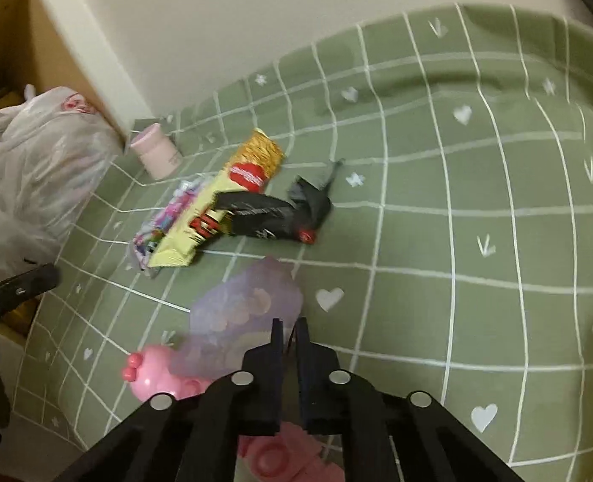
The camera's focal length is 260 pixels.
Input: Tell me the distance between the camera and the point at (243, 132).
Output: 28.7 centimetres
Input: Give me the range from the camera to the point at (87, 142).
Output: 23.8 centimetres
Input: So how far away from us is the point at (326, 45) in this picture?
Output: 19.4 centimetres
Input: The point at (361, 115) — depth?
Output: 21.3 centimetres
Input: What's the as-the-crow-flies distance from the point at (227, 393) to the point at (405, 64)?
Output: 23.8 centimetres
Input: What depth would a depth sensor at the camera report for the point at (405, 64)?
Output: 16.2 centimetres
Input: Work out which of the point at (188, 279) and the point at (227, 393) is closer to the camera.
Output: the point at (227, 393)
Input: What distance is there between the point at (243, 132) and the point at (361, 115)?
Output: 14.3 centimetres
